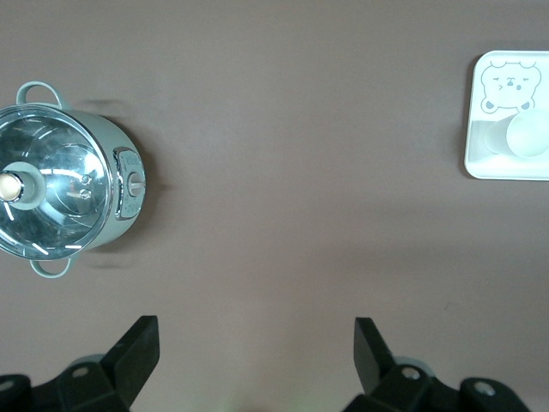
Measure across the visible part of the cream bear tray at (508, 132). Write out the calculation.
Physical span ≈ 22.1 cm
Opposite edges: (506, 51), (506, 178)
Span in the image = 178 - 51 = 127 px
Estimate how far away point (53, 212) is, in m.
0.578
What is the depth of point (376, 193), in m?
0.622
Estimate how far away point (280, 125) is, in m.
0.612
